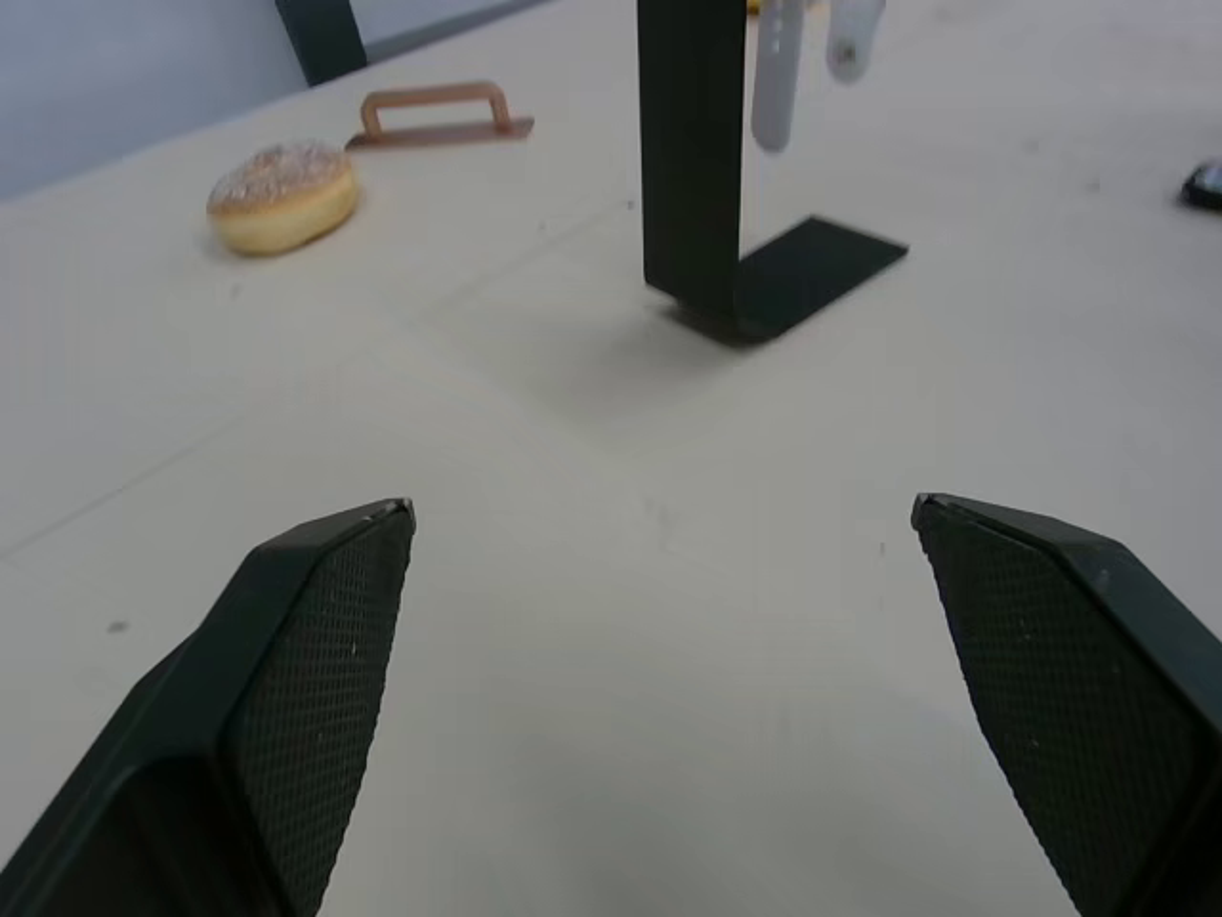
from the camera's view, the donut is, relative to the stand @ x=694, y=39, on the left.
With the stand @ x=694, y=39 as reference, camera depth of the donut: farther.
